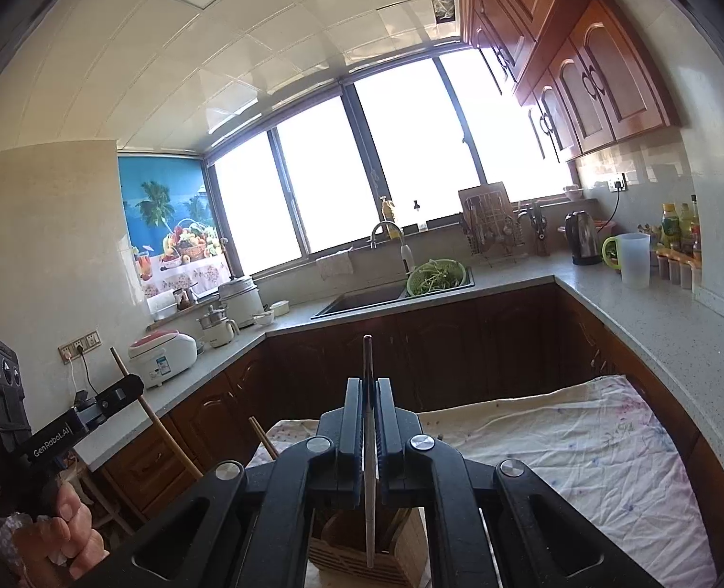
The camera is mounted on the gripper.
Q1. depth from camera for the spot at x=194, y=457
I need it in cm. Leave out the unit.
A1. 89.6

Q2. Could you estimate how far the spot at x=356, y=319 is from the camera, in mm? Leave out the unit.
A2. 1315

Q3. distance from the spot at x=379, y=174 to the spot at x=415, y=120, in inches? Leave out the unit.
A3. 17.9

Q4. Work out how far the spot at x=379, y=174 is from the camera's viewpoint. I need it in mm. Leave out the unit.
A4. 1824

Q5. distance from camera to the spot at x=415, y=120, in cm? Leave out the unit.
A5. 166.9

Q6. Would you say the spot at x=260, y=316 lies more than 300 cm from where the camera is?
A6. No.

